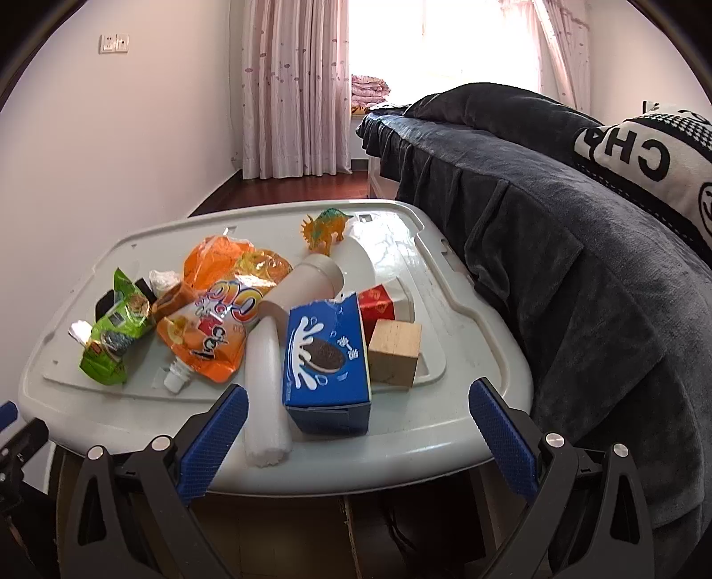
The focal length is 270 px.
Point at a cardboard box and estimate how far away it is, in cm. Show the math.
Pixel: (325, 381)
Opposite edges: (284, 364), (367, 364)
Apparent size = 367 − 284 = 83 px
Actual size ≈ 4.8 cm
Depth = focal length × actual size ÷ apparent size = 270 × 4.8 ÷ 83 = 15.6 cm
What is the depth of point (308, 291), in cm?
23.0
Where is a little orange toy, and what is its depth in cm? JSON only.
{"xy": [317, 230], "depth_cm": 32.2}
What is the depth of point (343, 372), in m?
0.150
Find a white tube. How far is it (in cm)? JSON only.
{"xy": [268, 439], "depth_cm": 14.6}
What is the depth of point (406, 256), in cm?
34.6
